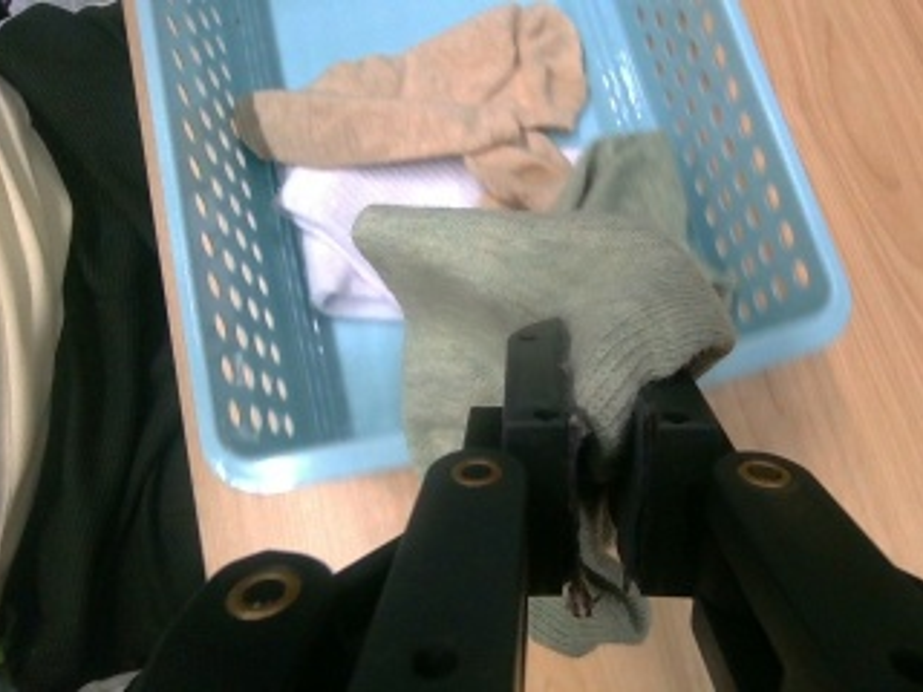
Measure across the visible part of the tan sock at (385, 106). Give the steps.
Real size ≈ 15.5 cm
Endpoints: (237, 106), (581, 106)
Size in the image = 581 - 237 = 344 px
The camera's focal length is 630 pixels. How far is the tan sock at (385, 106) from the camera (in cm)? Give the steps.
Distance = focal length · real size / size in the image = 630 · 15.5 / 344 = 28.4 cm
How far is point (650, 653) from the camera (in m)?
0.258
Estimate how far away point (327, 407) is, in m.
0.271
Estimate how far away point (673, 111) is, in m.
0.287
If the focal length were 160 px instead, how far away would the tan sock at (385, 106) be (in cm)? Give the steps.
Distance = focal length · real size / size in the image = 160 · 15.5 / 344 = 7.2 cm
